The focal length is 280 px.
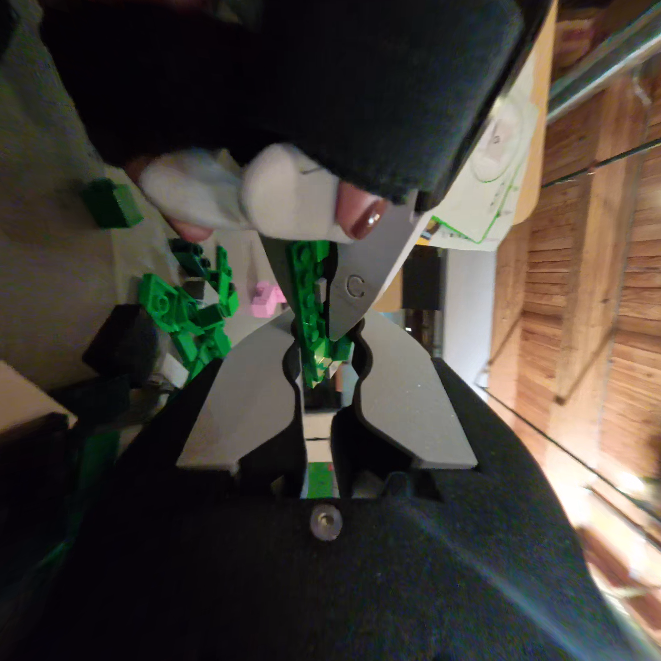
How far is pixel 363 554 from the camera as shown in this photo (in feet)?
0.15

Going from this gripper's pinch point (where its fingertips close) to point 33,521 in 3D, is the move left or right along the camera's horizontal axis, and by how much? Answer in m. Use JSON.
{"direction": "left", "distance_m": 0.051}

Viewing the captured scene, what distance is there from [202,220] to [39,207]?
0.115 ft

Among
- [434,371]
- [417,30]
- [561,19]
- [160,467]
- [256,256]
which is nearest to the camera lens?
[417,30]

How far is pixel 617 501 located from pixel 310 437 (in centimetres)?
346.1

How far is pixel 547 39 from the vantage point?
14.31 inches

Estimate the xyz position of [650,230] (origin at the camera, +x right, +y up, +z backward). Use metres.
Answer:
(2.624, 0.819, -2.271)

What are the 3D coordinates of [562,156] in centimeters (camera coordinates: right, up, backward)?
(256.9, 192.7, -307.8)

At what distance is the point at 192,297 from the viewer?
4.69 inches

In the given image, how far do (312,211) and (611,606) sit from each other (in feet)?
11.18

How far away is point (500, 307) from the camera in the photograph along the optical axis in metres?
3.81

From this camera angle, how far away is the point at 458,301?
387.7 cm

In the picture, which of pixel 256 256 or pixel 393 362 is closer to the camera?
pixel 393 362

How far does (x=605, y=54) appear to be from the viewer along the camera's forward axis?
6.006 ft

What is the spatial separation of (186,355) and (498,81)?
126mm

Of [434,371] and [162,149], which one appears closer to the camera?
[162,149]

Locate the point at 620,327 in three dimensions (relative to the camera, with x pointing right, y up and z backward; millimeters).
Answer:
(2665, 27, -2548)

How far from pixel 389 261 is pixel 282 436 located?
0.06m

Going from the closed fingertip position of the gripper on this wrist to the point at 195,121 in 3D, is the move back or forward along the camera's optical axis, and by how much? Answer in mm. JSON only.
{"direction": "back", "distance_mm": 92}

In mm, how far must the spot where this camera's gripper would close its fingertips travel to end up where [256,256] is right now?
137

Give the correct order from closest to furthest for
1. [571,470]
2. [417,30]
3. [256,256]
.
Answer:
[417,30]
[256,256]
[571,470]

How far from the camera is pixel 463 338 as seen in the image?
13.065 feet

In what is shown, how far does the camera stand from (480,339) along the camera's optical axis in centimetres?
397.6

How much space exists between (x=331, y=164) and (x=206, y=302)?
0.10m

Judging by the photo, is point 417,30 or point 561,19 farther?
point 561,19

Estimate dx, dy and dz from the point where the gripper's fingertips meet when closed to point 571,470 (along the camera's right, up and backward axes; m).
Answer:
(2.525, -1.474, -2.758)

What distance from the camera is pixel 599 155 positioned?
2.31 meters
